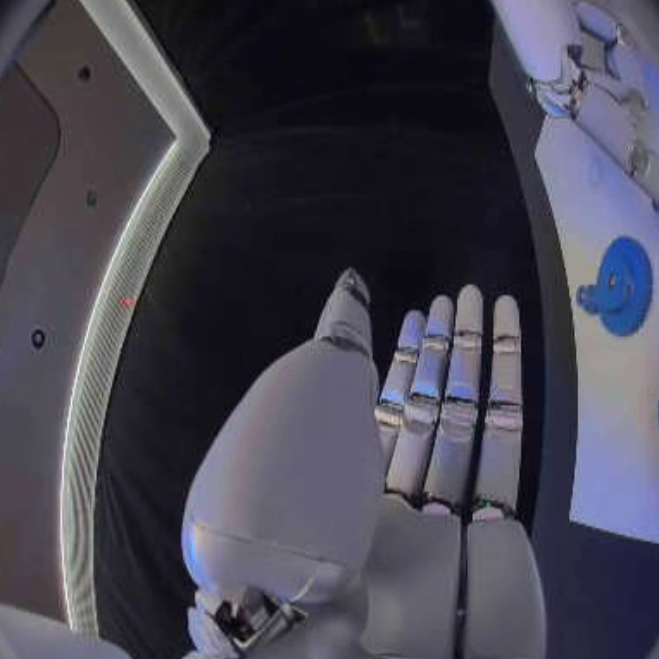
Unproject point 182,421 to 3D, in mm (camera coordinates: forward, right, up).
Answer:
(619, -452, -216)

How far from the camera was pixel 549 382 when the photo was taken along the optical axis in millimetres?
196

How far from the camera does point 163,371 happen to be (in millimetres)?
631

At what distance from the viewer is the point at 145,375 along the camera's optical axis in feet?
2.156

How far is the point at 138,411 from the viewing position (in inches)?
25.05

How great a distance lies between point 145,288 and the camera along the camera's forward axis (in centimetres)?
80.4

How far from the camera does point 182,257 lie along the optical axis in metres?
0.761

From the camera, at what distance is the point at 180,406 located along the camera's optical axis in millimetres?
623

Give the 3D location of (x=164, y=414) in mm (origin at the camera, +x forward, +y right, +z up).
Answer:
(612, -513, -201)

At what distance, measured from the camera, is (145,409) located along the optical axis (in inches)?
24.80

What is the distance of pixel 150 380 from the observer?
641 millimetres

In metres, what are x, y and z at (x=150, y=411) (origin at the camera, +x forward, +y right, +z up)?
(0.618, -0.578, -0.198)
